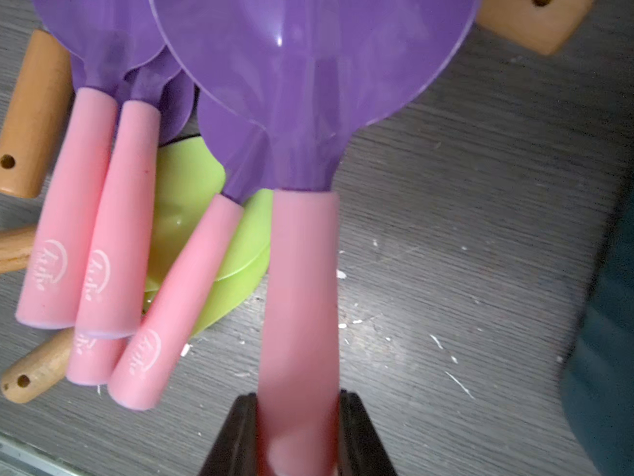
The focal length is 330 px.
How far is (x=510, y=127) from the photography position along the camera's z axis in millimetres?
156

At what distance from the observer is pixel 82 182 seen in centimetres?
14.0

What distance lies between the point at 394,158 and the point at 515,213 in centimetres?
6.4

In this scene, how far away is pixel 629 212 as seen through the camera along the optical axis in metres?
0.151

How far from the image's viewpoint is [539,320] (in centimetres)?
17.3

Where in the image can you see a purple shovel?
(309, 30)

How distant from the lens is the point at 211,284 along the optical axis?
15.7 centimetres

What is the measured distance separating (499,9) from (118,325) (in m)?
0.191

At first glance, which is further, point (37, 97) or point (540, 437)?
point (540, 437)

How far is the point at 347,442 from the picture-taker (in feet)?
0.245

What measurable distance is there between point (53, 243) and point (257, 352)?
0.380ft

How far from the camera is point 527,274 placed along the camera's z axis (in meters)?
0.169

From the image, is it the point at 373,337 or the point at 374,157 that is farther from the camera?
the point at 373,337

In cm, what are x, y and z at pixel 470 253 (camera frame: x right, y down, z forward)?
(7.8, 0.7, 17.0)

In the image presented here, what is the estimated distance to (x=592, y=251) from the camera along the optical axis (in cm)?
16.3

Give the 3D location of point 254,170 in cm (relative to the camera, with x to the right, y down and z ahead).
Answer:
(-3.1, -3.1, 16.0)

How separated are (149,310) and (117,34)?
0.124 metres
